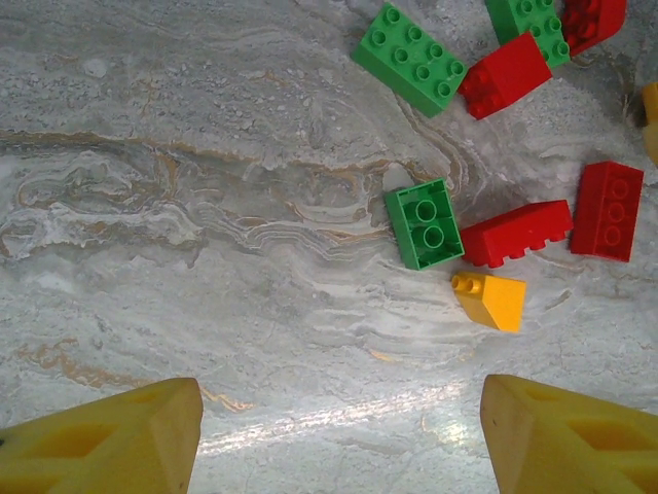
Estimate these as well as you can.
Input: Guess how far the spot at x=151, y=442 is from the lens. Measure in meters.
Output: 0.071
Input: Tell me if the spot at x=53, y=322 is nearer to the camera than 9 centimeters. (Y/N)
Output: N
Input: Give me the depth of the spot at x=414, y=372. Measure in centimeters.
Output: 26.0
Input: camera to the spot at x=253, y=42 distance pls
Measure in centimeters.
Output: 23.2
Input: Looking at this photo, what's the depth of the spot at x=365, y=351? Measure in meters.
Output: 0.252
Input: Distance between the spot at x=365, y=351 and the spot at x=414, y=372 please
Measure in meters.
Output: 0.037
